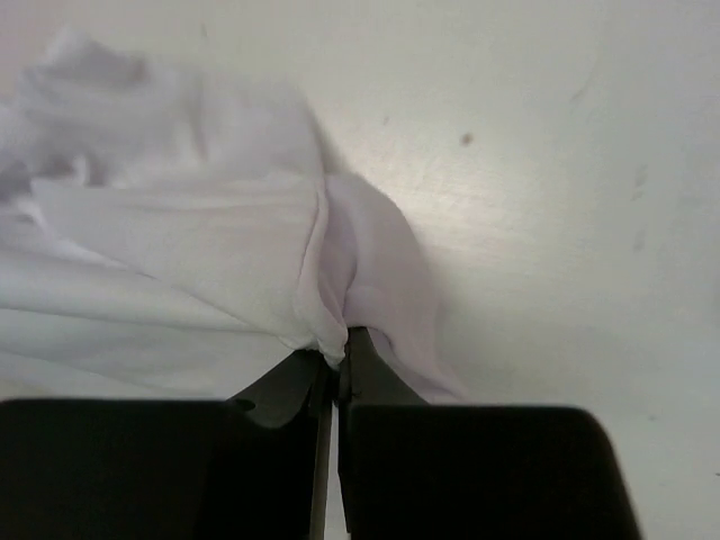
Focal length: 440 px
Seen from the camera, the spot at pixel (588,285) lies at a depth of 0.285 metres.
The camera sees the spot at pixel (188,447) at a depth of 0.032 metres.
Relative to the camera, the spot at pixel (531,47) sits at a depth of 0.283 metres.
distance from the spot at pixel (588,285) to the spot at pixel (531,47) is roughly 0.159 metres
